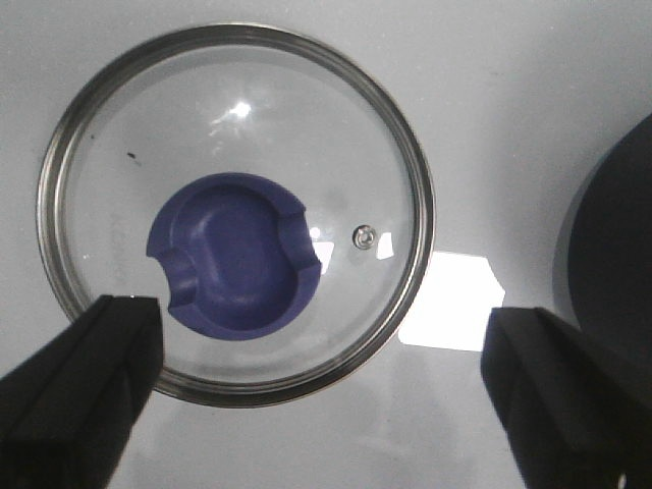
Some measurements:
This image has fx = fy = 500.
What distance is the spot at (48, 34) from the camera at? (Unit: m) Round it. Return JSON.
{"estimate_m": 0.20}
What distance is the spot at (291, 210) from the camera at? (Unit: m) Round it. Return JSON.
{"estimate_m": 0.17}
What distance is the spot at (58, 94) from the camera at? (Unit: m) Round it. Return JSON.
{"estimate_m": 0.20}
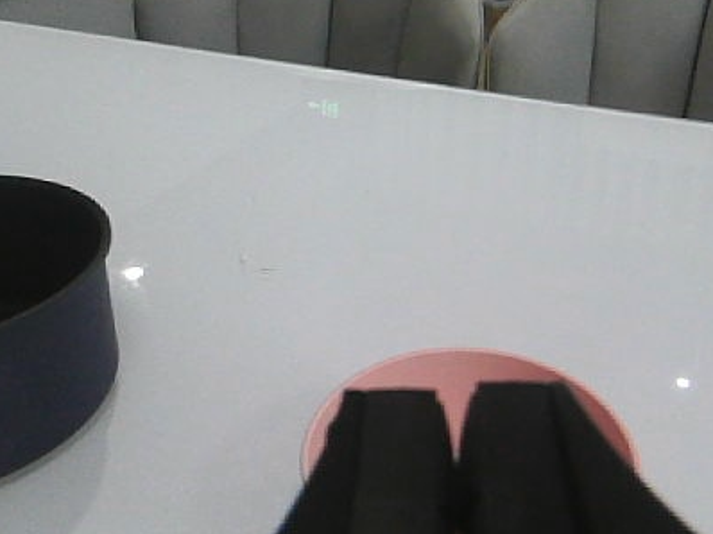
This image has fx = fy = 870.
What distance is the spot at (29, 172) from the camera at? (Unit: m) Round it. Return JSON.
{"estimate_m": 0.73}
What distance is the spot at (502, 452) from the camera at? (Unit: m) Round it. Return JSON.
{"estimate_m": 0.10}
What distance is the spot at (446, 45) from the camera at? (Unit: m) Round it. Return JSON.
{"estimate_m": 1.09}
